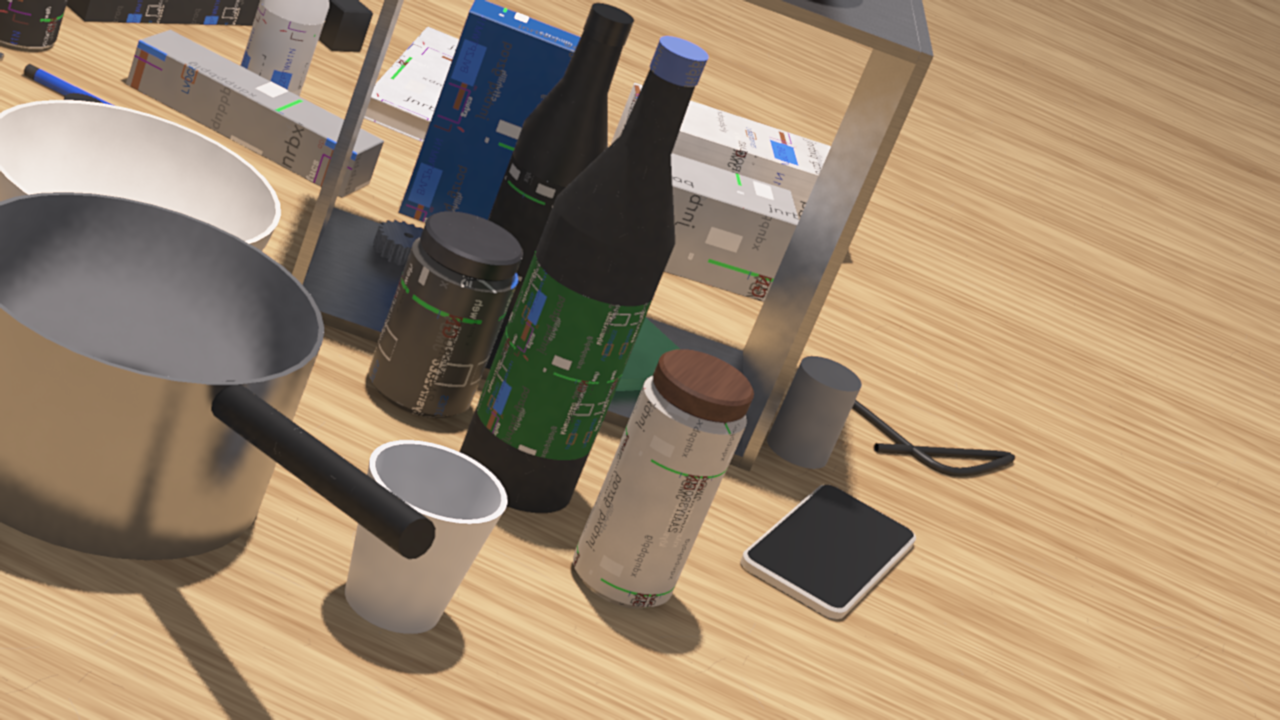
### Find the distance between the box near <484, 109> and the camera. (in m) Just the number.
1.80

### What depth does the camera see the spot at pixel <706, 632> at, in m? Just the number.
1.48

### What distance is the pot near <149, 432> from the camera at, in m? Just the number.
1.29

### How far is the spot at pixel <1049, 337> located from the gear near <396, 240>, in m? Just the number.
0.62

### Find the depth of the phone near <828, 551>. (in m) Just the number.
1.61

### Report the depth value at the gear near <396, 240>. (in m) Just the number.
1.74

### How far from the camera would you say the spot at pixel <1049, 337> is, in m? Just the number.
2.09

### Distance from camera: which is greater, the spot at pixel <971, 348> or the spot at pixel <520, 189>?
spot at pixel <971, 348>

